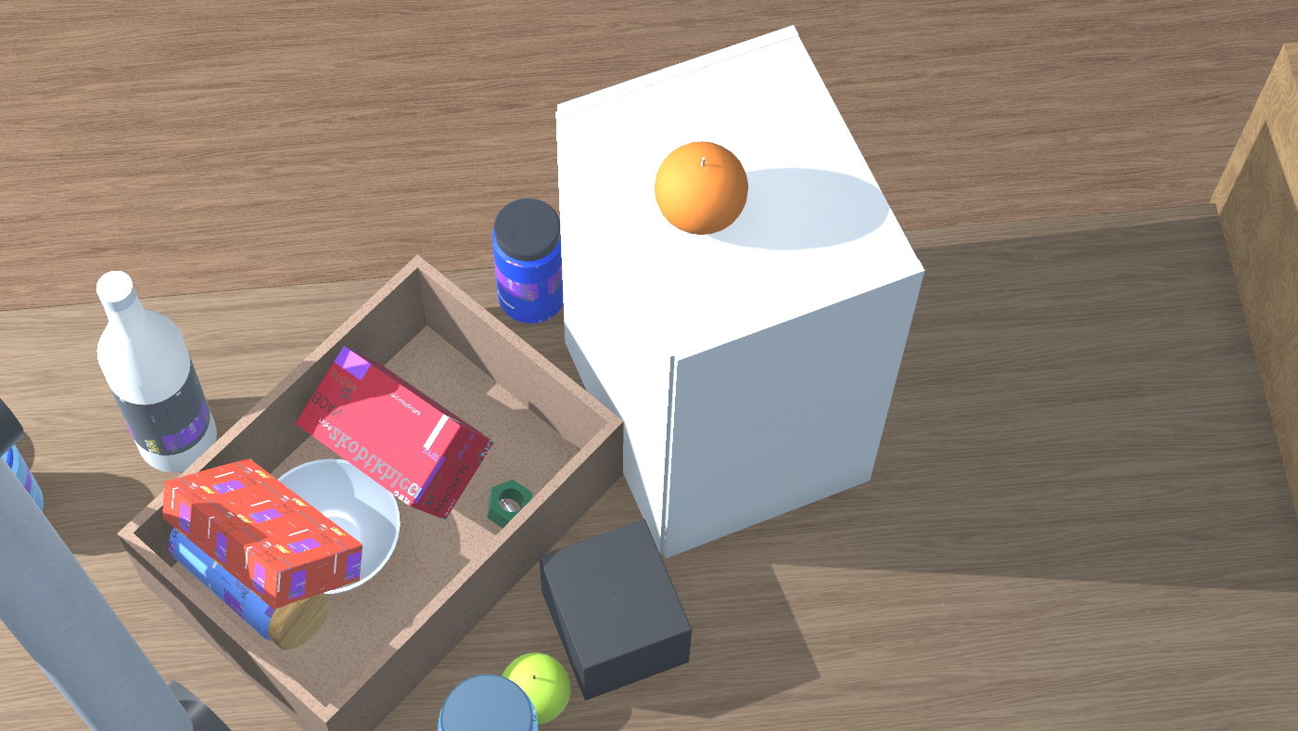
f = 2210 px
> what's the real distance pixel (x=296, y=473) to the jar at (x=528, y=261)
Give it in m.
0.29 meters
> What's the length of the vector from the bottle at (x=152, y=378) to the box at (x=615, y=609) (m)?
0.45 meters
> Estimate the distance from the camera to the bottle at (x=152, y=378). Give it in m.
1.94 meters
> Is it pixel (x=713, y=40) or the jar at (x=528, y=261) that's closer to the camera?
The jar at (x=528, y=261)
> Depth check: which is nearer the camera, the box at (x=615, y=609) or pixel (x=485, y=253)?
The box at (x=615, y=609)
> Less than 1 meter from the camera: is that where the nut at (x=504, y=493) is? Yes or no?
No
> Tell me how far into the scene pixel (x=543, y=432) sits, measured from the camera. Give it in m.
2.13 meters
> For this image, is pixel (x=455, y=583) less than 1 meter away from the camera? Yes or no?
No
